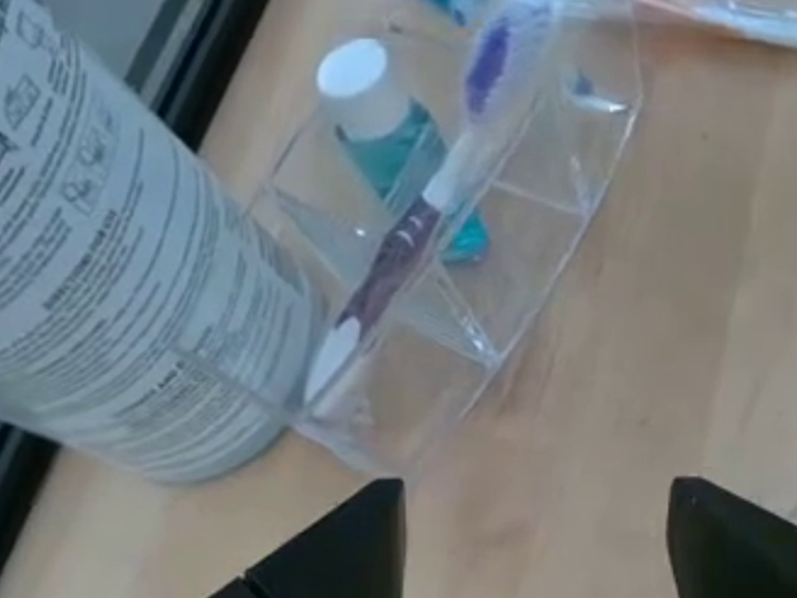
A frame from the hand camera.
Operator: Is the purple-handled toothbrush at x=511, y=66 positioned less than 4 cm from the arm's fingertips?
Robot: No
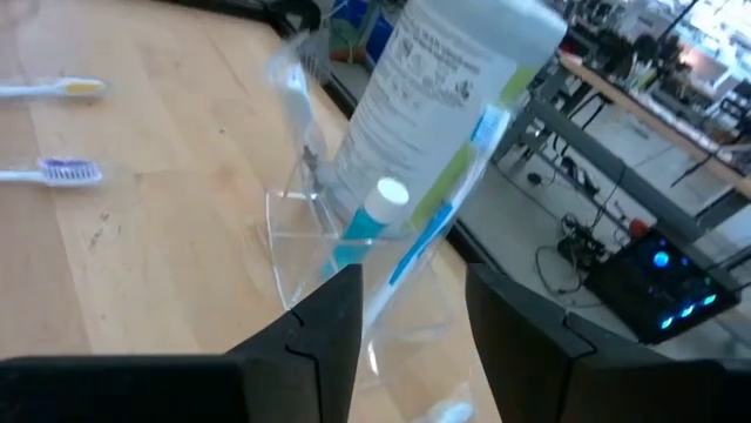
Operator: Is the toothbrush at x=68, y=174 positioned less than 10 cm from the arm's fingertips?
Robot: No
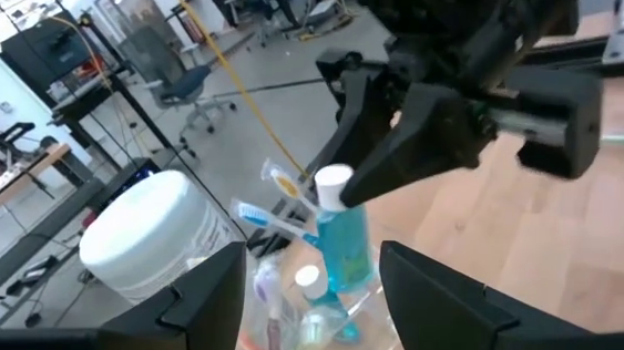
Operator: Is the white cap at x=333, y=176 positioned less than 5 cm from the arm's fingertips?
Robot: No
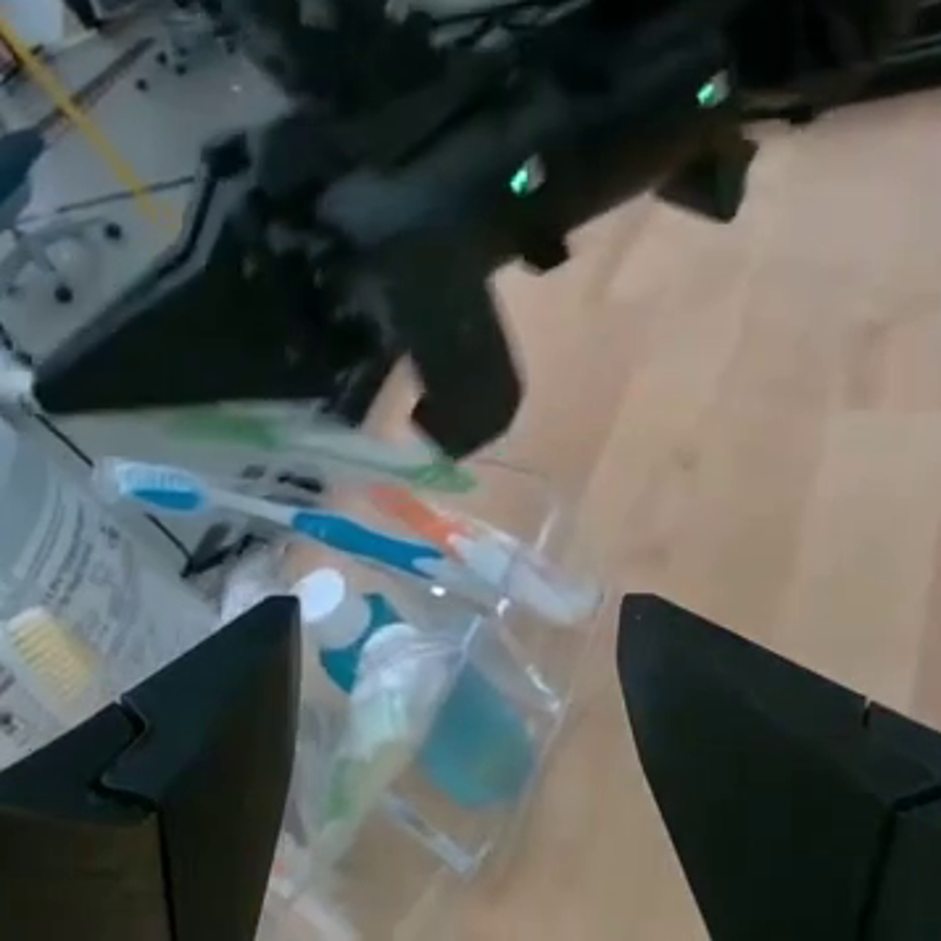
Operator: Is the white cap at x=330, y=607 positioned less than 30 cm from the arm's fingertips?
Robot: Yes
